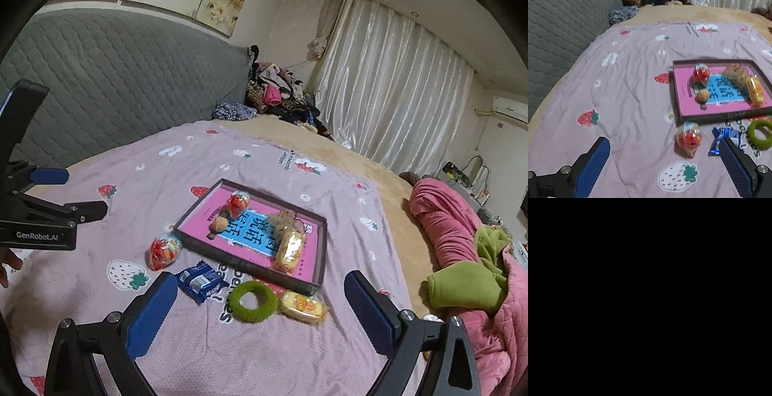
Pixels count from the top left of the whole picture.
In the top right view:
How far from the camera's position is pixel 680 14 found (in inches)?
41.22

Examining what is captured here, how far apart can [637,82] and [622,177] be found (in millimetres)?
286

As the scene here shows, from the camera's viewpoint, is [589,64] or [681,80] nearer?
[681,80]

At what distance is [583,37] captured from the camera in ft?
2.484

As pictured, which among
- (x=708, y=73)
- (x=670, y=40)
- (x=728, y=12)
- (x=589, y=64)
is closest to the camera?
(x=708, y=73)

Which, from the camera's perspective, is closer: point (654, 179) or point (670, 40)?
point (654, 179)

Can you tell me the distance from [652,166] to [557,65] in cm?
58.5

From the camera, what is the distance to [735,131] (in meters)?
0.276

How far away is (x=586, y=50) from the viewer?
684 millimetres

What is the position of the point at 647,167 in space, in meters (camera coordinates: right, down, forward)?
(-0.008, 0.132, 0.265)

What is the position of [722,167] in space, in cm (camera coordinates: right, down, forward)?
(13.9, 13.6, 24.2)

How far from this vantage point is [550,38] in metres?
0.512

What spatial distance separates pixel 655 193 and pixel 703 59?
421 mm

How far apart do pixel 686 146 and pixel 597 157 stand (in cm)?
20.4

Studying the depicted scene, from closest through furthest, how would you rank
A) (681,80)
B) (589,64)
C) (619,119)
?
1. (619,119)
2. (681,80)
3. (589,64)

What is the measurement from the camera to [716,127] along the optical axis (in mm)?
319

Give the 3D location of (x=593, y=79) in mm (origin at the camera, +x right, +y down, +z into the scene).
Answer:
(-199, -67, 487)

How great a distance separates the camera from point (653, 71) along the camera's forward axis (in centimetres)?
48.9

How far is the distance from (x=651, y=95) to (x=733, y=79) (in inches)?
9.87

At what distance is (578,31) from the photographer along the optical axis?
0.710m

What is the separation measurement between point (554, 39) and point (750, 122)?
799 mm

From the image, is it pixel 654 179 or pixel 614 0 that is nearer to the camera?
pixel 654 179

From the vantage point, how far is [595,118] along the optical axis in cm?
35.9
